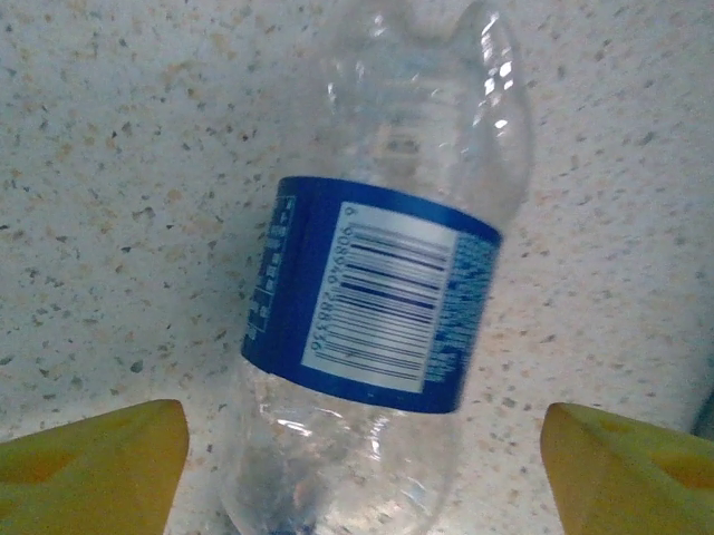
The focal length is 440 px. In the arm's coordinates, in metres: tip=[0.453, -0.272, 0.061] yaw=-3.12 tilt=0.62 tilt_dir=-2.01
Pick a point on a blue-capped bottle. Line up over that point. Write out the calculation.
Blue-capped bottle: pixel (407, 149)
Spot straight below the gripper: (362, 426)
Offset right in the image ≈ 0.006 m
Offset up in the image ≈ 0.058 m
Image right, in the arm's axes = (cos(yaw), sin(yaw)) = (cos(-3.12), sin(-3.12)) = (-1.000, -0.022)
Image up, in the arm's axes = (-sin(yaw), cos(yaw)) = (0.022, -1.000)
Move = offset right × image right + offset up × image up = 0.006 × (-1.000, -0.022) + 0.058 × (0.022, -1.000) = (-0.005, -0.058) m
Target = tip + move = (0.453, -0.272) + (-0.005, -0.058) = (0.448, -0.330) m
Distance to move = √((-0.005)² + (-0.058)²) = 0.058 m
Already lined up (within 0.02 m)? 0.058 ≥ 0.02, so no
